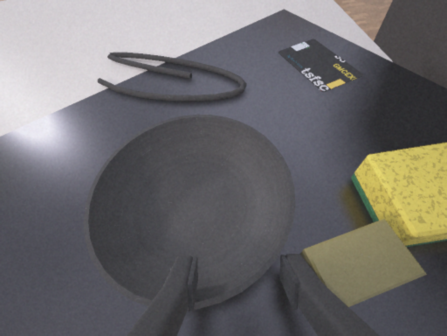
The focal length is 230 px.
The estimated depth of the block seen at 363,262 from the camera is 123mm.
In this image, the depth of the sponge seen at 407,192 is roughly 143mm.
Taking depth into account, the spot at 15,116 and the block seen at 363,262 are 348mm apart.
